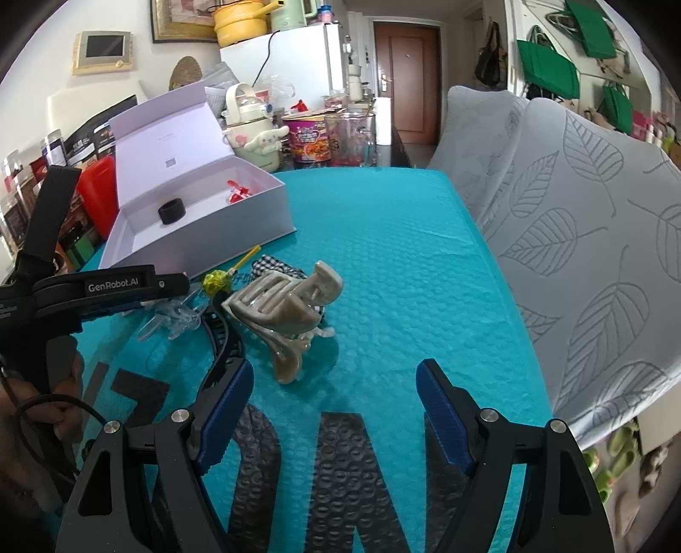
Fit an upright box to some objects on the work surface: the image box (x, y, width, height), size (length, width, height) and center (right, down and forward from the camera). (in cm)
- beige plastic hair clip: [223, 261, 120, 123], [6.5, 4.0, 7.7], [-2.8, 2.9, 13.9] cm

